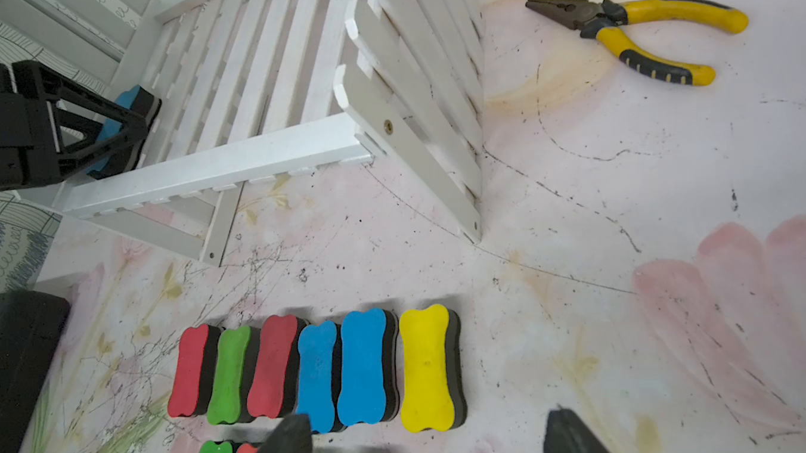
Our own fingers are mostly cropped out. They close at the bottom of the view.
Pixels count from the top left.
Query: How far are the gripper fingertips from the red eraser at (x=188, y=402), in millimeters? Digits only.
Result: 334
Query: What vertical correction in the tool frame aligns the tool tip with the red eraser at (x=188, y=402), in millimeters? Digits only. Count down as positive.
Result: 205
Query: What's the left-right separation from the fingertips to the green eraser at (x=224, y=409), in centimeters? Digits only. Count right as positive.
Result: -16.1
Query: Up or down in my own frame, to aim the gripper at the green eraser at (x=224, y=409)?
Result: down
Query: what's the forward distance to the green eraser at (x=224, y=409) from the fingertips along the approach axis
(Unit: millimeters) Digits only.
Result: 154
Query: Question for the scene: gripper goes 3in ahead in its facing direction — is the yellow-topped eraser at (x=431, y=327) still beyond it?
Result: Yes
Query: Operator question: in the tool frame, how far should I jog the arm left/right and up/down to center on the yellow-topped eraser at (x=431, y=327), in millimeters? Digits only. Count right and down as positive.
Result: (4, 98)
